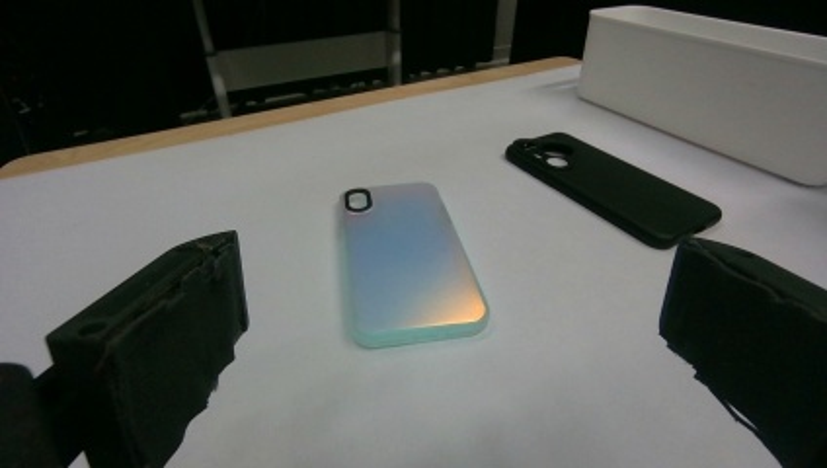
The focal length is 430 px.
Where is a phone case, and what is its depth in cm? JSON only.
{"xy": [632, 199], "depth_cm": 31.7}
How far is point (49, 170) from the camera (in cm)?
35.7
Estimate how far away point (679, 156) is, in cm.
39.6
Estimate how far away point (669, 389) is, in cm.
20.0
